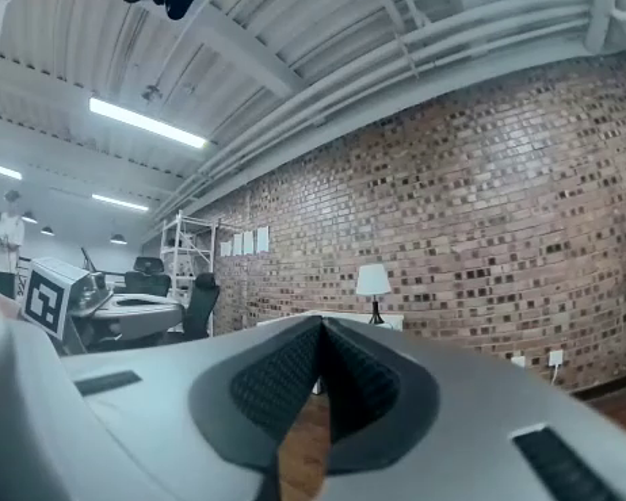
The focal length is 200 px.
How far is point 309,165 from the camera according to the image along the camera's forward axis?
1903 millimetres

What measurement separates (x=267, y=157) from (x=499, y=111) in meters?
2.40

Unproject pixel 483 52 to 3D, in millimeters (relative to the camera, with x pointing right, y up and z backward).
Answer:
(1339, 1473, -797)

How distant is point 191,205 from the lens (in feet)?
12.71

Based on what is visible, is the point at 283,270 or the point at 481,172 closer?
the point at 481,172

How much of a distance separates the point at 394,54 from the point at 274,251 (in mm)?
2198

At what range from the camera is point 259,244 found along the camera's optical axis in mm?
2275

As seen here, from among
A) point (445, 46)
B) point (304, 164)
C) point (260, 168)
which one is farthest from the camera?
point (260, 168)

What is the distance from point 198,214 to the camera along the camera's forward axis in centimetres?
364.3

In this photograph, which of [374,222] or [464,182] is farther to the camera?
[374,222]

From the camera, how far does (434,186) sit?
1187 mm

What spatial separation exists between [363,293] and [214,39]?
1.93 metres

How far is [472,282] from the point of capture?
104.1cm

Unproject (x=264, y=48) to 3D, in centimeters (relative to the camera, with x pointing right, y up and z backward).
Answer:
(-41.8, 159.1, -111.6)

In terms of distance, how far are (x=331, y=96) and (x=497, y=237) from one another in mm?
1575

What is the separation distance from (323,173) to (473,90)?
1449mm

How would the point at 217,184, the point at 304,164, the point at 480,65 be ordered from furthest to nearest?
the point at 217,184 > the point at 304,164 > the point at 480,65

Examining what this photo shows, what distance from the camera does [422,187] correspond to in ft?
4.06

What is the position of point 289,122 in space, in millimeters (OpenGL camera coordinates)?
(-233, 1169, -1629)

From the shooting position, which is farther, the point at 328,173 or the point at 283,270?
the point at 283,270

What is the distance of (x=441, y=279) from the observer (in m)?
1.16

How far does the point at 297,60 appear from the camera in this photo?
1.30 meters

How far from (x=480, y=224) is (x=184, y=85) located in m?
2.80
